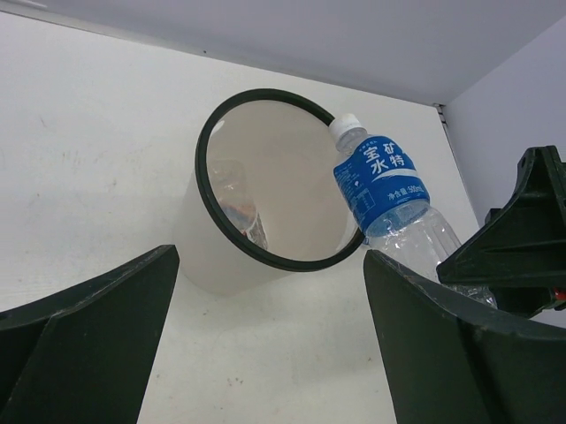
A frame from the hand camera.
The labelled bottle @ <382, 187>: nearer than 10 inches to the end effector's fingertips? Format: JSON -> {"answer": true}
